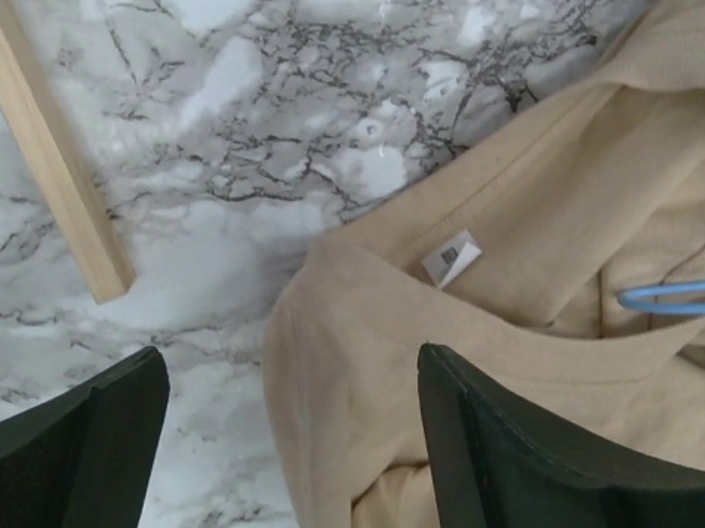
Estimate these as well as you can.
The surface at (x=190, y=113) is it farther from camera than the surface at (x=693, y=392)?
no
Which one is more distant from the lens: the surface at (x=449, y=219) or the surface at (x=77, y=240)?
the surface at (x=449, y=219)
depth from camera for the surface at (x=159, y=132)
22.5cm
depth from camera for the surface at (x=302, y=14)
22.5cm
